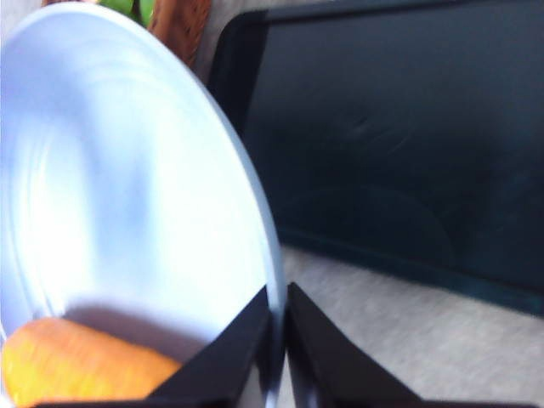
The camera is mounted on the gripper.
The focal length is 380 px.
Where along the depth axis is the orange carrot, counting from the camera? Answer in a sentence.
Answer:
From the lens, the orange carrot is about 150 millimetres away.
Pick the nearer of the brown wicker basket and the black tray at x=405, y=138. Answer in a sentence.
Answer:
Looking at the brown wicker basket and the black tray at x=405, y=138, the camera sits closer to the black tray.
